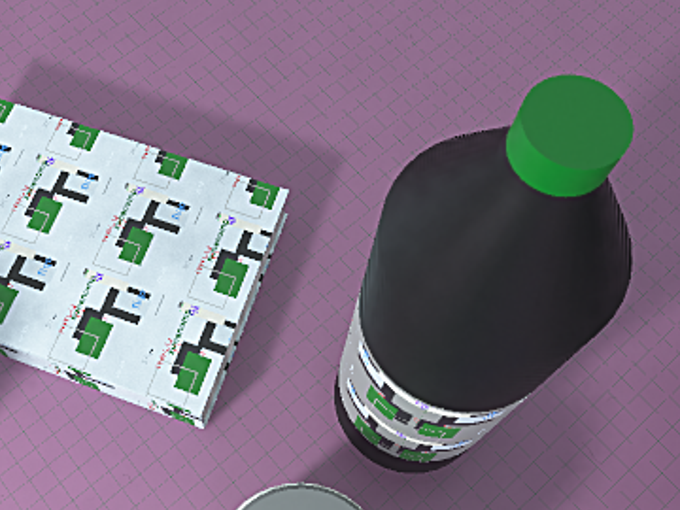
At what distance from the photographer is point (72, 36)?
0.610 m

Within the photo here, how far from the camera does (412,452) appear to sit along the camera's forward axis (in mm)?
453

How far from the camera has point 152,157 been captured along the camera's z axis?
53.8 centimetres

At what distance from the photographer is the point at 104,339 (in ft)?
1.607

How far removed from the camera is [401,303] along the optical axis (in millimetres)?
304

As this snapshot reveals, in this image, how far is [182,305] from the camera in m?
0.501

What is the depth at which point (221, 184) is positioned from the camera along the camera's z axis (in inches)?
21.02

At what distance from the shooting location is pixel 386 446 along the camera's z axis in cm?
46.3

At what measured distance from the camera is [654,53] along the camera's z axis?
2.095 feet
